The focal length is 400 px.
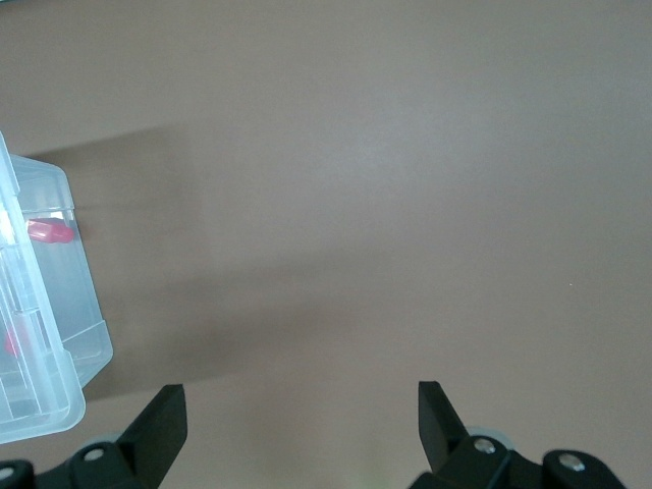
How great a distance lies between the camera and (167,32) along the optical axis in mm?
606

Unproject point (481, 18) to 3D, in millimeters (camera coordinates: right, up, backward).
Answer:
(233, 347, -596)

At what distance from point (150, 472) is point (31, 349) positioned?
0.469 meters

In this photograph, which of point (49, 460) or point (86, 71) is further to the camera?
point (49, 460)

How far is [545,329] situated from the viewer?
2.131 ft

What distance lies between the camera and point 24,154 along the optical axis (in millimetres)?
629

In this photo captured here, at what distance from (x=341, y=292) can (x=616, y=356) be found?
473mm

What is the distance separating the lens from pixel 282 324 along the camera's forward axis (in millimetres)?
655

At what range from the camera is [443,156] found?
62.0 centimetres

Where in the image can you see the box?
(61,345)

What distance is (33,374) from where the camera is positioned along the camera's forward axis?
485 mm

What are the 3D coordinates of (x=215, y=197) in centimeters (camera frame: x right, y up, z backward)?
(-18.2, 7.9, -63.4)

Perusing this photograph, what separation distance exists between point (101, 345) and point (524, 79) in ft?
2.630

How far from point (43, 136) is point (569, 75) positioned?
0.836 metres

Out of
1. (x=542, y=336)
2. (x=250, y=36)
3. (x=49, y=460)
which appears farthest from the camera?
(x=49, y=460)

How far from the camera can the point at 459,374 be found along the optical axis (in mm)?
660

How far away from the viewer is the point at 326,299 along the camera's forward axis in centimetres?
64.9

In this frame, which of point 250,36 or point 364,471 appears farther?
point 364,471
